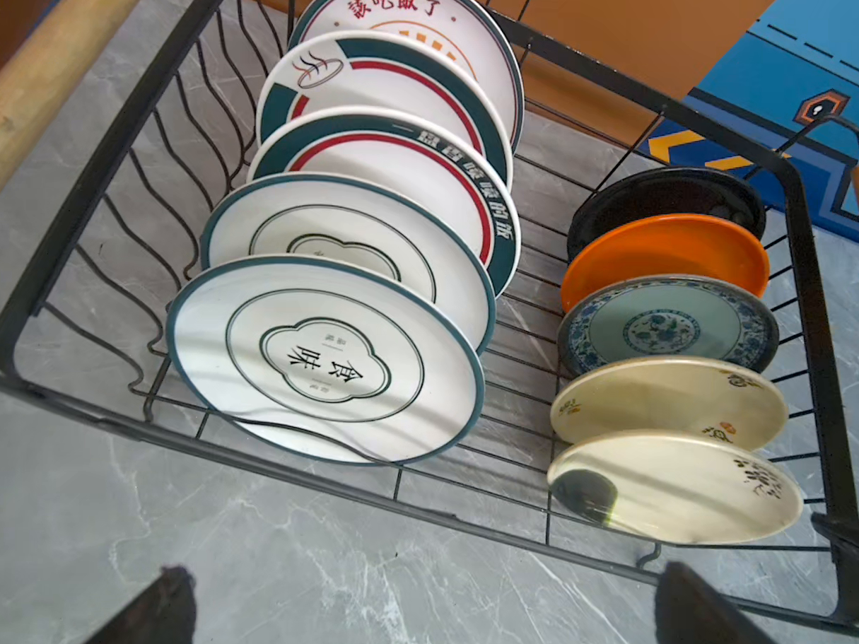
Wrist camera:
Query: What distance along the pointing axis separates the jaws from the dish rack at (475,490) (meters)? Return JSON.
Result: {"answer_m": 0.212}
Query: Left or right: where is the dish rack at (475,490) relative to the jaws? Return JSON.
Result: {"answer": "right"}
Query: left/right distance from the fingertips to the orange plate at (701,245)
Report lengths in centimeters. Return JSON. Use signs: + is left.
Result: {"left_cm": -20.3}
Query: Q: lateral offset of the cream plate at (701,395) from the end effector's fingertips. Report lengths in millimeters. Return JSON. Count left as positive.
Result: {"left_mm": -196}
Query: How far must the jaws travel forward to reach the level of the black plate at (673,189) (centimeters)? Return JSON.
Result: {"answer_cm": 29.7}
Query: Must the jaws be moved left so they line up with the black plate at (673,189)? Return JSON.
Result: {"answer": false}
